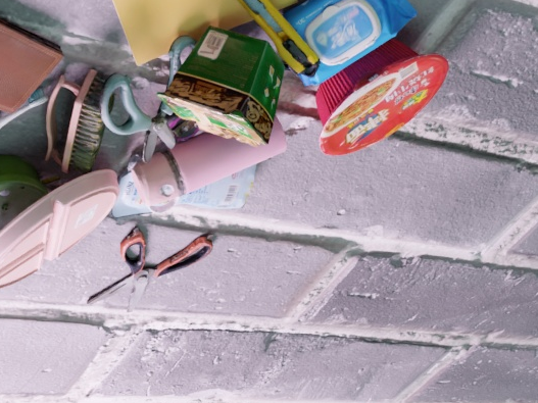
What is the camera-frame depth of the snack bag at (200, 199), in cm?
127.7
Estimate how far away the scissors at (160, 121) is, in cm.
109.2
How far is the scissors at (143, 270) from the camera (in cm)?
141.9
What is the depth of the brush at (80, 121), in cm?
112.7
